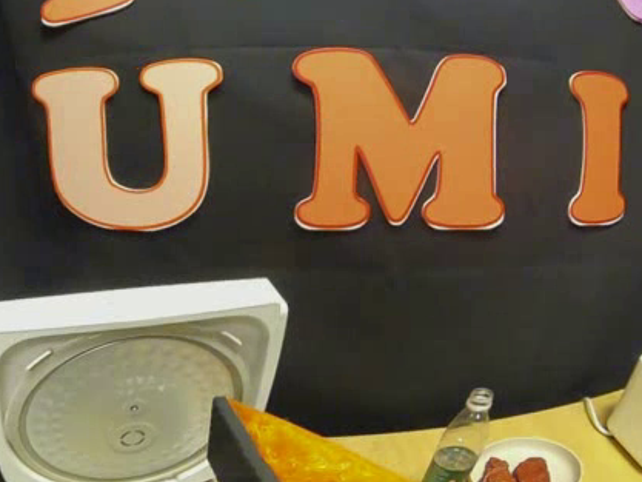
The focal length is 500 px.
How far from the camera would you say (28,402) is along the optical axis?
0.31 meters

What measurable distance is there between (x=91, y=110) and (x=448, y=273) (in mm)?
667

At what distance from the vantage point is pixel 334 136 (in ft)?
2.42

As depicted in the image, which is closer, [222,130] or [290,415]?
[222,130]

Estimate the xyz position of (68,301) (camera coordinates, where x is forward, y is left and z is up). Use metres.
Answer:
(0.306, 0.172, -0.050)

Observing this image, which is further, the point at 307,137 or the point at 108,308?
the point at 307,137

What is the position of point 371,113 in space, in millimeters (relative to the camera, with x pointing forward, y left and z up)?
(734, -89, 211)

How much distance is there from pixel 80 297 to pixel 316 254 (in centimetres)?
50.1

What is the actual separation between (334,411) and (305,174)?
18.61 inches

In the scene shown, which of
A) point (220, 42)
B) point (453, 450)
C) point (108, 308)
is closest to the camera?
point (108, 308)

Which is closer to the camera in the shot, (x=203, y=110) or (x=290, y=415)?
(x=203, y=110)

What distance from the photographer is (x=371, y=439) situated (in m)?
0.79

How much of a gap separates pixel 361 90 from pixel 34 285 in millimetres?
722

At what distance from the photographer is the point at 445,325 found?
827 millimetres

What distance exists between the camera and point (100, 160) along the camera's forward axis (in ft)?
2.43

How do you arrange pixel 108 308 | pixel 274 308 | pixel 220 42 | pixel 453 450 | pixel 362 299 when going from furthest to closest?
pixel 362 299, pixel 220 42, pixel 453 450, pixel 274 308, pixel 108 308

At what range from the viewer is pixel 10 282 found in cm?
81.7

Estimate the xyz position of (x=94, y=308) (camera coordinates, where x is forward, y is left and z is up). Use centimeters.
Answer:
(30.8, 15.2, -5.5)

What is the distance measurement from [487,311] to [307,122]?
1.544ft

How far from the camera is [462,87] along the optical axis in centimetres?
73.6

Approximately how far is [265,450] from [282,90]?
0.69m

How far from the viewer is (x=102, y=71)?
2.318 feet

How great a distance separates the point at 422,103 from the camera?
0.74m
